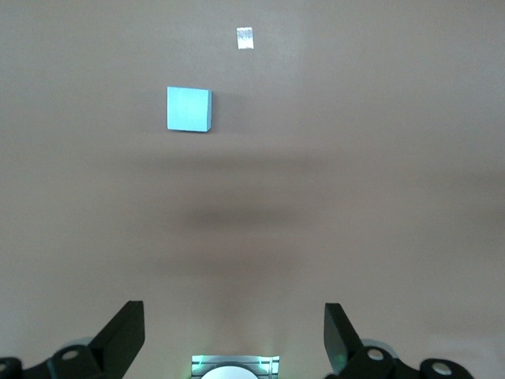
how to center the jaws on the sky-blue block? left or right, up or down, how much
Report lengths in inches. Tell me briefly. Answer: Approximately 3.5 in left and 6.6 in up.
From where this photo was taken, how far away is the sky-blue block (inches)? Tell me briefly. Answer: 17.9 in or so.
